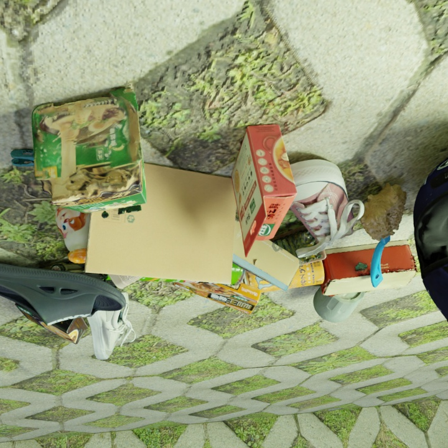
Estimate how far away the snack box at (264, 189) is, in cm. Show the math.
Edge pixels: (256, 125), (271, 239)
Actual span ≈ 14.4 cm
Apparent span = sqrt((271 - 256)^2 + (239 - 125)^2) = 115 px
Focal length ≈ 570 px
Depth = focal length * actual span / apparent span = 570 * 14.4 / 115 = 71.4 cm
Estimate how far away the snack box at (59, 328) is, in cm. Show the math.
Edge pixels: (16, 304), (81, 336)
Actual span ≈ 13.2 cm
Apparent span = sqrt((81 - 16)^2 + (336 - 304)^2) = 72 px
Depth = focal length * actual span / apparent span = 570 * 13.2 / 72 = 104.5 cm
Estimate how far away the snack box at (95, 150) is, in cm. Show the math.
Edge pixels: (89, 97), (89, 211)
Actual span ≈ 12.8 cm
Apparent span = 211 - 97 = 114 px
Depth = focal length * actual span / apparent span = 570 * 12.8 / 114 = 64.0 cm
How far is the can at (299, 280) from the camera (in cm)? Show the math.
Edge pixels: (257, 285), (324, 271)
Actual span ≈ 12.6 cm
Apparent span = sqrt((324 - 257)^2 + (285 - 271)^2) = 68 px
Depth = focal length * actual span / apparent span = 570 * 12.6 / 68 = 105.6 cm
